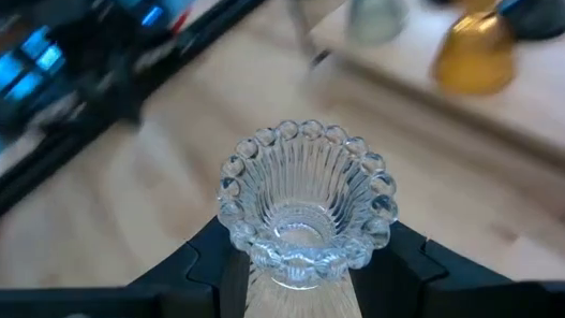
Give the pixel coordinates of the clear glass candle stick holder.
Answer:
(302, 206)

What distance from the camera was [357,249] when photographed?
0.074m

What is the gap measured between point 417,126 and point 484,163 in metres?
0.074

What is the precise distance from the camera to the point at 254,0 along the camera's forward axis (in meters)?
0.638

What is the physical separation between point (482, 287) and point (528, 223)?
0.285m

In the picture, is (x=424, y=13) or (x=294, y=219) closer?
(x=294, y=219)

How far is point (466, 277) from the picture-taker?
0.062 metres

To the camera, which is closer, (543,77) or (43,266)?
(543,77)

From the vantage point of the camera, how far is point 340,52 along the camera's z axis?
1.360ft

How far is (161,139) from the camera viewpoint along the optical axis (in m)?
0.507

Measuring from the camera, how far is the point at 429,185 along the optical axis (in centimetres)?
32.6

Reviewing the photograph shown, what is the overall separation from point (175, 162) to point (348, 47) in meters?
0.265

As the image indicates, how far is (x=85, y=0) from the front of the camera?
36.4cm

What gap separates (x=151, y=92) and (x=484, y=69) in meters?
0.494

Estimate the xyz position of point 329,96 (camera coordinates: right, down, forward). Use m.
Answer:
(0.058, -0.078, 0.440)

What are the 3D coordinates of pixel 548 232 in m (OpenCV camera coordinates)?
(0.202, 0.056, 0.272)

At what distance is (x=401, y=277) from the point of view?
0.071 metres

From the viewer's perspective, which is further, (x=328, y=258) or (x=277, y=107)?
(x=277, y=107)
